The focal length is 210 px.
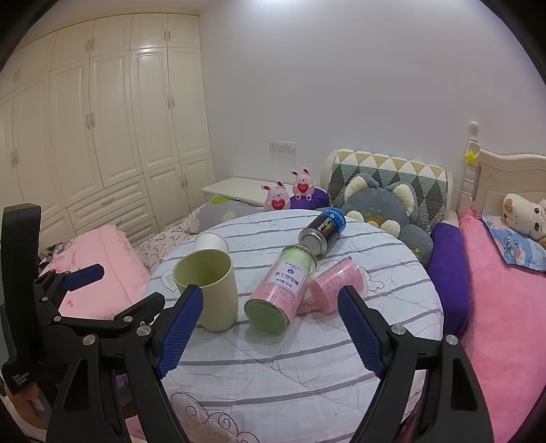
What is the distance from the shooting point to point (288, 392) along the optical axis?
18.8 centimetres

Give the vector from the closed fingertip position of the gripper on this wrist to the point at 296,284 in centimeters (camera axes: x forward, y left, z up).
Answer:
(15.0, -3.4, -3.3)

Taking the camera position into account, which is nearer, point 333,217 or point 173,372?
point 173,372

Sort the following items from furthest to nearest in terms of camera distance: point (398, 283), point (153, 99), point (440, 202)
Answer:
1. point (153, 99)
2. point (440, 202)
3. point (398, 283)

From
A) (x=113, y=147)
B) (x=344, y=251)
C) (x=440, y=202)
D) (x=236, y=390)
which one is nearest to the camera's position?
(x=236, y=390)

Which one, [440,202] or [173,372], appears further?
[440,202]

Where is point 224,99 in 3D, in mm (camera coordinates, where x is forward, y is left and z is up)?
(1632, 416, 1240)

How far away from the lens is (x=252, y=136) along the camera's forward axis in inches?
65.00

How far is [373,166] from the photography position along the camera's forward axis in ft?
3.248

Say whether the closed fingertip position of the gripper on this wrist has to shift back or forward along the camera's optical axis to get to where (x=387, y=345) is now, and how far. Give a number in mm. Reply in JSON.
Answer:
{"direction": "back", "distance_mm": 63}

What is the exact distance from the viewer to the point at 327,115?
45.75 inches

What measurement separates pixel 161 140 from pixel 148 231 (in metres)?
0.877

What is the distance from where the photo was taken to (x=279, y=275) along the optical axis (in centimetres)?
28.5

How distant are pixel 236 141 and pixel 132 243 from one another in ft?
4.465

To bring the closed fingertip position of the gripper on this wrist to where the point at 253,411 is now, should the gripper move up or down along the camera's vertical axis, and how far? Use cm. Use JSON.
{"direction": "down", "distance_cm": 15.8}

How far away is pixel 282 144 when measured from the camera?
4.902ft

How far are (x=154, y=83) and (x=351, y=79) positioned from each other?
5.414ft

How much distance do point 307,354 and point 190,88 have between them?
2.282 meters

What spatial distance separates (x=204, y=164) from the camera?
2.076m

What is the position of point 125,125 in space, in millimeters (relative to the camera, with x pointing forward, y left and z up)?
(1307, 1235, 925)

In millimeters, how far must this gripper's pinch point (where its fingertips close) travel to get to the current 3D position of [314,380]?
160

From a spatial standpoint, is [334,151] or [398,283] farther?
[334,151]

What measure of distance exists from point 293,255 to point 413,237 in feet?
2.250

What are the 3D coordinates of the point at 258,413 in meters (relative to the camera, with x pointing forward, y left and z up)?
(0.166, 0.012, -0.195)

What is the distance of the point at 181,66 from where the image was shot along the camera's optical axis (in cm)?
144.6

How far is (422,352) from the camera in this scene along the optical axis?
0.058 meters

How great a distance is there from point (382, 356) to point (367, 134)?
1298mm
